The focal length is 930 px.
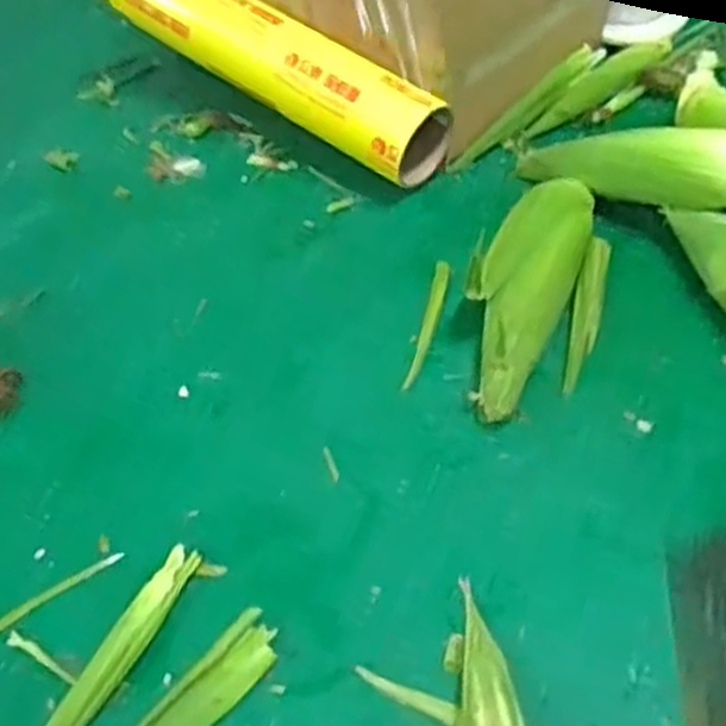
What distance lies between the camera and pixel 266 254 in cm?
85.0

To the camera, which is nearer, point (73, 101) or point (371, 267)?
point (371, 267)

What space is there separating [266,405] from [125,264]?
227 millimetres

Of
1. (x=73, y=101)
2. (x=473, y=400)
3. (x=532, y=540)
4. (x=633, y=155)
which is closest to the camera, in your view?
(x=532, y=540)

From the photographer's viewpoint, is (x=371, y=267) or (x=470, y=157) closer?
(x=371, y=267)

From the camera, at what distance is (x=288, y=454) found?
2.271 feet

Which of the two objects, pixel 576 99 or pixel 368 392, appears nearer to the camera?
pixel 368 392

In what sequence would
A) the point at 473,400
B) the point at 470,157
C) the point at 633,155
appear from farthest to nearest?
the point at 470,157 > the point at 633,155 > the point at 473,400

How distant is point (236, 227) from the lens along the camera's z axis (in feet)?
2.874

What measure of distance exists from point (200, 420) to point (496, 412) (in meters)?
0.228

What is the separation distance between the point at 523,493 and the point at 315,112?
0.429 m

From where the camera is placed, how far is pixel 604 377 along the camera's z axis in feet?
2.355

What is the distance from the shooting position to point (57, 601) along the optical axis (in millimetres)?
614

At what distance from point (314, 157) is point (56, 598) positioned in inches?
20.40

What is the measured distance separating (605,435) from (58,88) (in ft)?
2.539

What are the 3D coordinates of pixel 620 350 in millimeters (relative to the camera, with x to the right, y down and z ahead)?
(204, -10, 737)

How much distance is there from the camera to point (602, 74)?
1.003 meters

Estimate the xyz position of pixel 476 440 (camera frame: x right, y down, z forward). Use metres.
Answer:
(0.083, 0.057, 0.683)

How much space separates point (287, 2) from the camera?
0.931 m

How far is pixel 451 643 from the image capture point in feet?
1.868

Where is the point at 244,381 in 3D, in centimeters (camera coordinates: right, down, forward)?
(-9.5, 1.5, 74.7)

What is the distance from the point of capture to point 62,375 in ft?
2.454

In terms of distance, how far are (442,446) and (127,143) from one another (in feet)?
1.691
